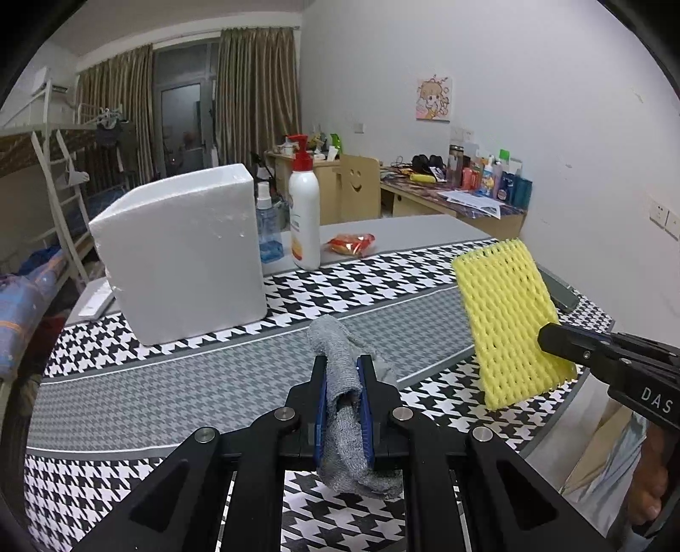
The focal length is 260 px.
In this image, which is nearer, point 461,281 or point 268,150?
point 461,281

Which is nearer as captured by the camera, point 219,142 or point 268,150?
point 219,142

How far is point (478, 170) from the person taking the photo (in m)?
1.069

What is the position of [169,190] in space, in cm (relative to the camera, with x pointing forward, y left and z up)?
(29.3, 24.7, 15.1)

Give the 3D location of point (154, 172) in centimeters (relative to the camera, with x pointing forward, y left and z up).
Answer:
(263.4, 258.6, 171.1)

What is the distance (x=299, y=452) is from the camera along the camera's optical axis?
0.067 metres

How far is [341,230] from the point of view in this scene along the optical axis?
53.3 centimetres

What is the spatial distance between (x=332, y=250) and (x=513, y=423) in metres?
0.381

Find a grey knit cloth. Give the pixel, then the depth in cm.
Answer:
(344, 407), 10.2 cm

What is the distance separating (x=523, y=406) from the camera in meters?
0.198

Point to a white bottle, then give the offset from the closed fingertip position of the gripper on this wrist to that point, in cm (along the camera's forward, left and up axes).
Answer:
(304, 220), offset (22.0, 5.2, 14.0)

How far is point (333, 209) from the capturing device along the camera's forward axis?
1902mm

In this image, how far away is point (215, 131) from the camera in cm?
275.2

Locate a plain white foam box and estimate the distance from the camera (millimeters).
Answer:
[182,255], 214 millimeters

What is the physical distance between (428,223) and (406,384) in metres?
0.493

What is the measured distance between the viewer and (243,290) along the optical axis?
0.873 ft

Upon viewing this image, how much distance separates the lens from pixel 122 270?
0.619ft

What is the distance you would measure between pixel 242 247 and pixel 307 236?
0.139m

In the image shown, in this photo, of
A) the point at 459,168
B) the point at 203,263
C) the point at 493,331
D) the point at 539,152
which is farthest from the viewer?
the point at 459,168

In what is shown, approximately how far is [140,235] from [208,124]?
12.606ft
